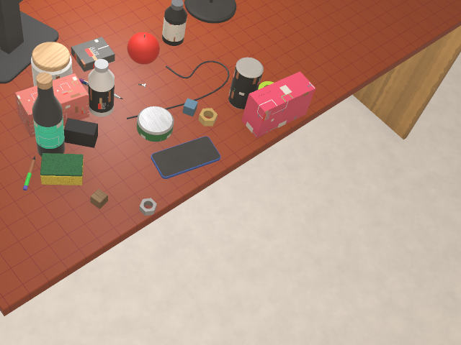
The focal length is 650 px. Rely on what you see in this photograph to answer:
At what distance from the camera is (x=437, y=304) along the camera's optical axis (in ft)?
7.052

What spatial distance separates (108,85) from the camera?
56.72 inches

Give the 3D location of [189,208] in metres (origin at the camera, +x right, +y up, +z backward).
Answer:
(-0.141, -0.121, -2.203)

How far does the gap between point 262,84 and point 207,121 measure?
0.196m

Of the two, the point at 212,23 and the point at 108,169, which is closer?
the point at 108,169

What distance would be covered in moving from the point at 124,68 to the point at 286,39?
459 mm

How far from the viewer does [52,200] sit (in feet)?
4.498

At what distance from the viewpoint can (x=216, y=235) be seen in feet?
7.087

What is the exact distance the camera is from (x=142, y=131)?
148.4cm

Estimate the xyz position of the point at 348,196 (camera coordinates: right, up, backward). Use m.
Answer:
(0.426, -0.087, -2.343)

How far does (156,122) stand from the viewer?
1.492 meters

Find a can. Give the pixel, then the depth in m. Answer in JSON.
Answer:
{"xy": [155, 123], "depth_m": 1.488}

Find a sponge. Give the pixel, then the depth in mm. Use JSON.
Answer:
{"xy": [62, 169], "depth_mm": 1370}

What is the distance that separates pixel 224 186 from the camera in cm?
227.8

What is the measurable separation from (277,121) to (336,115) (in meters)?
1.053

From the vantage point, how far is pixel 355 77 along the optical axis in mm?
1737

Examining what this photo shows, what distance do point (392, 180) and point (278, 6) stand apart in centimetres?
89.5

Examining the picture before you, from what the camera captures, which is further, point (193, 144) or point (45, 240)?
point (193, 144)

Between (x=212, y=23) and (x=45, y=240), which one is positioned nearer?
(x=45, y=240)
